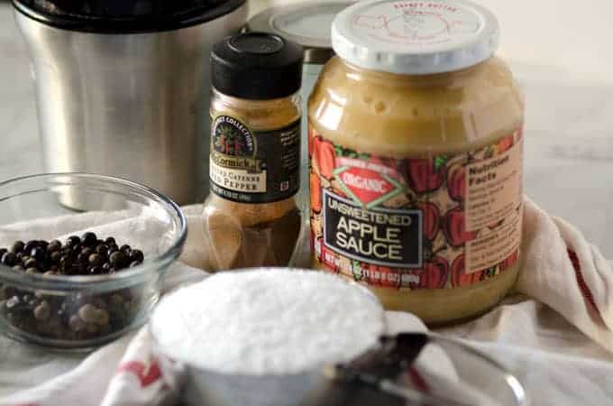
The scene depth at the apple sauce label at (416, 214) is 816 mm.
The camera is separated from the black spice bottle cap by 831 mm.
The camera sees the point at (433, 193) at a depth of 811 mm.
In camera coordinates, the spice bottle has a depth of 851 mm.
The picture puts the point at (77, 251) at a depth of 856 mm.
The picture puts the point at (160, 83) at a depth of 944 mm.
The spice bottle at (253, 152) and the black spice bottle cap at (256, 66) sit about 44 mm from each other.
